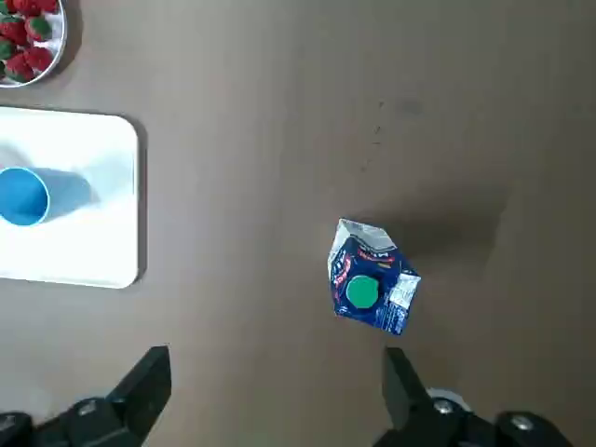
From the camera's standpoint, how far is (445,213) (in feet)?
1.78

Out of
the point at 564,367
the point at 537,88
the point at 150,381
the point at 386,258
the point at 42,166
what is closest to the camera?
the point at 150,381

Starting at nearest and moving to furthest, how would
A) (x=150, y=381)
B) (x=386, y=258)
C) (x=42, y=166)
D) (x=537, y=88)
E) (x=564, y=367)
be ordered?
(x=150, y=381) → (x=386, y=258) → (x=537, y=88) → (x=42, y=166) → (x=564, y=367)

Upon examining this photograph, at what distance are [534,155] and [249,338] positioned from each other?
51.9 centimetres

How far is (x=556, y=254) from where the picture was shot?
1.800ft

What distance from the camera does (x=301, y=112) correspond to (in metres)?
0.53

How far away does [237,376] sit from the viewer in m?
0.60

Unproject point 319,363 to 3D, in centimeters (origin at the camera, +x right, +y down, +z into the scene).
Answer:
(3.4, 22.9, 59.4)

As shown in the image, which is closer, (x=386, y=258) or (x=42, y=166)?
(x=386, y=258)

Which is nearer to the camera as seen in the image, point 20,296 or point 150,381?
point 150,381

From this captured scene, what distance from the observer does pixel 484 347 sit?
58.0 cm

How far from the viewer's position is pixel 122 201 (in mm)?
550

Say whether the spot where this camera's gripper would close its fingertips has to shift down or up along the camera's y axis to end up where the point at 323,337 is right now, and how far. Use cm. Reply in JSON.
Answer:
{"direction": "down", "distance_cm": 12.8}

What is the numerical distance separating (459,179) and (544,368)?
13.57 inches

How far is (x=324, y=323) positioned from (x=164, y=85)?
0.44 meters

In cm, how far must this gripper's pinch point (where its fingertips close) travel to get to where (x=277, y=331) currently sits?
44.7

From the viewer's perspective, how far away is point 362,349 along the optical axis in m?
0.59

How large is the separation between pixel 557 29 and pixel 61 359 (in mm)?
914

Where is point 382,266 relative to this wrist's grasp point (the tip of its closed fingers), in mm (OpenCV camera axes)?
(94, -11, 217)

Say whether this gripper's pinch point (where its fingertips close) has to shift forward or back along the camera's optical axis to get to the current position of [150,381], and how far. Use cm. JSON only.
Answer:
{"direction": "back", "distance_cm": 3.3}

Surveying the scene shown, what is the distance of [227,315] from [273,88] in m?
0.36

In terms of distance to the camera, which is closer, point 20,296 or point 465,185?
point 465,185

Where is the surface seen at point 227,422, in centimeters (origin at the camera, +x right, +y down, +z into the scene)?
(-12.3, 34.0, 61.8)

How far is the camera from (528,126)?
1.699 ft

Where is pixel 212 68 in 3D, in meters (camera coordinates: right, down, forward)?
(-0.125, -0.226, 0.518)

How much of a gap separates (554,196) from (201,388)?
2.094ft

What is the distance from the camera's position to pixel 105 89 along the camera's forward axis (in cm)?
52.7
